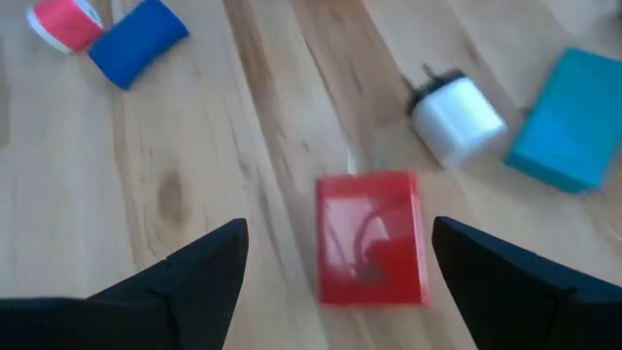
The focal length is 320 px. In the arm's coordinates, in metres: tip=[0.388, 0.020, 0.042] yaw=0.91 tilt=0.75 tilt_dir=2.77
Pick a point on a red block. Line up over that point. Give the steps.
Red block: pixel (370, 236)
Spot straight below the gripper: (358, 240)
Offset right in the image ~ 0.005 m
Offset up in the image ~ 0.001 m
Image right, in the arm's axes = (cos(yaw), sin(yaw)) = (cos(0.91), sin(0.91)) = (0.614, 0.790)
Image up, in the arm's axes = (-sin(yaw), cos(yaw)) = (-0.790, 0.614)
Move = offset right * image right + offset up * image up = 0.005 * (0.614, 0.790) + 0.001 * (-0.790, 0.614) = (0.002, 0.005) m
New position = tip + move = (0.388, 0.020) + (0.002, 0.005) = (0.390, 0.025) m
Length of the move = sqrt(0.002**2 + 0.005**2) = 0.005 m
Already lined up (within 0.02 m)? 0.005 < 0.02, so yes
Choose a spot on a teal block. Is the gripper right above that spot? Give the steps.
Teal block: pixel (570, 119)
Spot straight below the gripper: (358, 240)
Offset right in the image ~ 0.096 m
Offset up in the image ~ 0.053 m
Image right, in the arm's axes = (cos(yaw), sin(yaw)) = (cos(0.91), sin(0.91)) = (0.614, 0.790)
Image up, in the arm's axes = (-sin(yaw), cos(yaw)) = (-0.790, 0.614)
Move = offset right * image right + offset up * image up = 0.096 * (0.614, 0.790) + 0.053 * (-0.790, 0.614) = (0.017, 0.108) m
New position = tip + move = (0.388, 0.020) + (0.017, 0.108) = (0.405, 0.128) m
Length of the move = sqrt(0.017**2 + 0.108**2) = 0.109 m
Lined up (within 0.02 m)? 0.109 >= 0.02, so no
